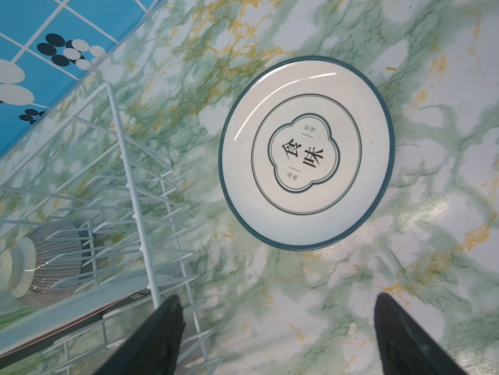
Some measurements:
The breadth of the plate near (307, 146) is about 176 mm.
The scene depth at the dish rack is 385 mm.
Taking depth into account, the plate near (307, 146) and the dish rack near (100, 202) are 347 mm apart.
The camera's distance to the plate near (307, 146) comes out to 247 mm.
